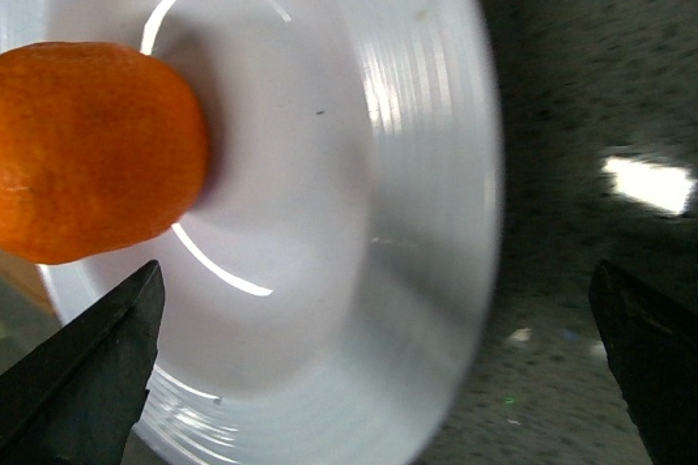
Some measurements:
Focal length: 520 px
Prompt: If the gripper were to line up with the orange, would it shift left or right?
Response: Left

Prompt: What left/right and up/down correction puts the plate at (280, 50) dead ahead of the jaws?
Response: Left 0.021 m, then up 0.021 m

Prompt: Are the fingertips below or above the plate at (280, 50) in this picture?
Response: Below

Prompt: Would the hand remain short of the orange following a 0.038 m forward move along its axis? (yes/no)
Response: Yes

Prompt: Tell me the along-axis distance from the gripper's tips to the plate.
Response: 0.072 m

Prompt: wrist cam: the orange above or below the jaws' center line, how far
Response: Up 0.003 m

